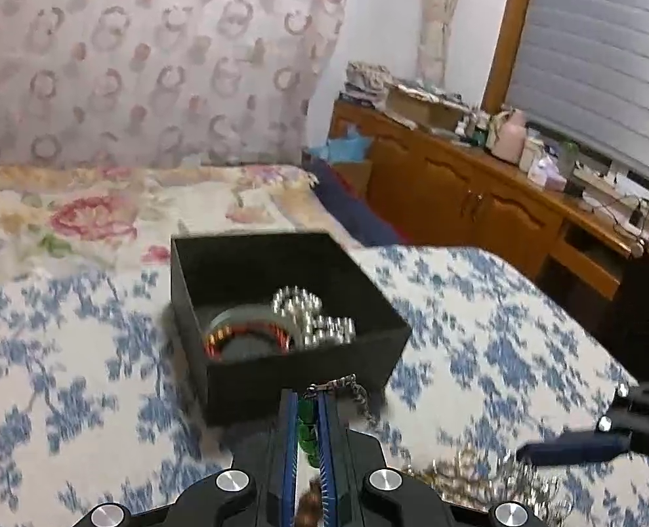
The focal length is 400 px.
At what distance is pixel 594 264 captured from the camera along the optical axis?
112.9cm

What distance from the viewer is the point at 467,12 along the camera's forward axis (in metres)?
1.851

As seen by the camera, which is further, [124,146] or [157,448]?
[124,146]

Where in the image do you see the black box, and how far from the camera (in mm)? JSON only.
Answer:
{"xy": [375, 344], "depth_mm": 233}

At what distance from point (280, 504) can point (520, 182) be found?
5.032 feet

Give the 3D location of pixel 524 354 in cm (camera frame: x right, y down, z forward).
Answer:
(19.3, 8.3, 34.6)

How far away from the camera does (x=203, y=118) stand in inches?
77.34

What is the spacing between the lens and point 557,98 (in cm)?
159.4

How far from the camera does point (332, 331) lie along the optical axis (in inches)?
11.38

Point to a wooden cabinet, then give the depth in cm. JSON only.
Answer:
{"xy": [493, 203], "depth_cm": 146.7}

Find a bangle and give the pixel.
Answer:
[243,331]

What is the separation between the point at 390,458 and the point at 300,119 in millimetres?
2215

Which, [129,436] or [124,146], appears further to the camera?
[124,146]

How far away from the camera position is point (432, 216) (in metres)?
1.741

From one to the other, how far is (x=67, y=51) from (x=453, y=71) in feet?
6.576

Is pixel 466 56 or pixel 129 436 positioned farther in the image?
pixel 466 56

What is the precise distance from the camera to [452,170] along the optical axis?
1629 millimetres

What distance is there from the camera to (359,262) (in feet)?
1.386

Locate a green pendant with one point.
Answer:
(307, 430)

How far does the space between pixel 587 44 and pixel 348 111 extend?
1.368 m

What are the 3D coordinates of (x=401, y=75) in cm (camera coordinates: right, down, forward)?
(49.6, -120.1, 234.9)
